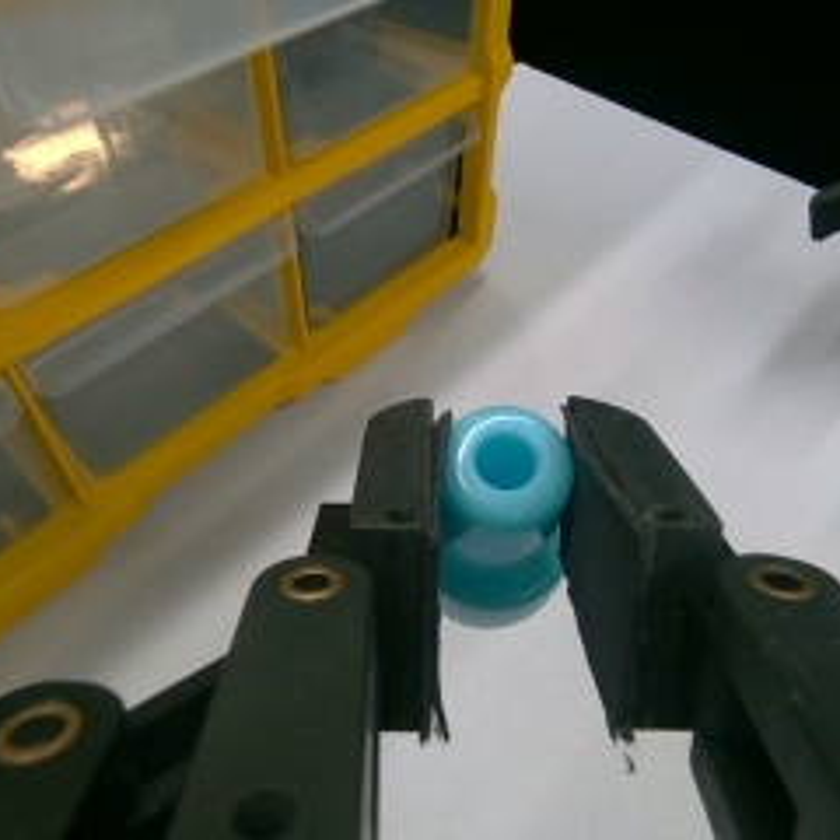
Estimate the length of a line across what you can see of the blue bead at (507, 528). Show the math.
Physical size ≈ 2.8 cm
Endpoints: (507, 407), (507, 621)
Apparent size = 621 − 407 = 214 px
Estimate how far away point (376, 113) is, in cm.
31.8
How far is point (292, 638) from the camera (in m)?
0.064
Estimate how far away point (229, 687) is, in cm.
5.8
